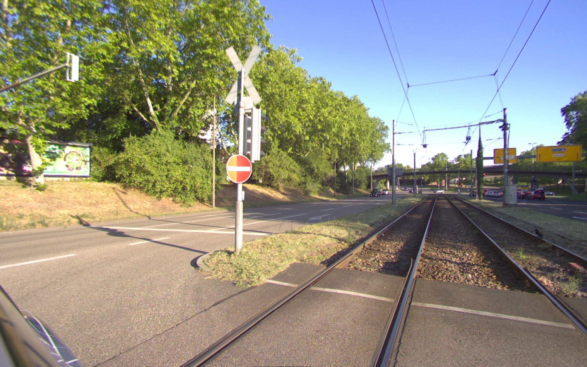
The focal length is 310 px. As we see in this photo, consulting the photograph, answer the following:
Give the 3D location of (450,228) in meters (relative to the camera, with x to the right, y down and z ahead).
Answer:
(6.83, 1.89, 12.90)

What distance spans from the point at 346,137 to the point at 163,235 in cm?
4515

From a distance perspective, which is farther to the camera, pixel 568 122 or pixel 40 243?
pixel 568 122

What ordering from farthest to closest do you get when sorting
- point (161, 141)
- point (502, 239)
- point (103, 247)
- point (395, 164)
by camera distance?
point (395, 164) > point (161, 141) > point (502, 239) > point (103, 247)

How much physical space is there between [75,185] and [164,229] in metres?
13.3

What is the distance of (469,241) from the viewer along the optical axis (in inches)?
389

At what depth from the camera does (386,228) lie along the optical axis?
1265 cm

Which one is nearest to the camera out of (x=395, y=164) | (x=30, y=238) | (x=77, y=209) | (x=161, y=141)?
(x=30, y=238)

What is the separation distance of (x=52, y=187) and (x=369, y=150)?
62771 millimetres

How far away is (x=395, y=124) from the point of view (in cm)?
2951

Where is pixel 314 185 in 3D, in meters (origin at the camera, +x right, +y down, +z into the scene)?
(4.43, 0.46, 53.23)

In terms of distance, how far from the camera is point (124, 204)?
21.6 meters

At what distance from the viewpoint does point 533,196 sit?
52.6m

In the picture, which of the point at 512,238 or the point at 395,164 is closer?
the point at 512,238

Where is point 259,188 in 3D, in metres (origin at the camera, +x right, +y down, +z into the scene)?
(-3.99, 0.82, 41.27)

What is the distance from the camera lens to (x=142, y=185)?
25049 millimetres

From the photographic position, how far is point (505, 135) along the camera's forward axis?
1012 inches

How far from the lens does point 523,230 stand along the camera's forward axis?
39.5 feet

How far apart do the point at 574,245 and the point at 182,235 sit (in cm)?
1218

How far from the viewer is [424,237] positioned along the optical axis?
10471 millimetres

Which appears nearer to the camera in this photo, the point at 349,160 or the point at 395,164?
the point at 395,164

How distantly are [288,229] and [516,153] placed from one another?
41380 mm

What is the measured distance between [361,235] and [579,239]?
6.40 meters
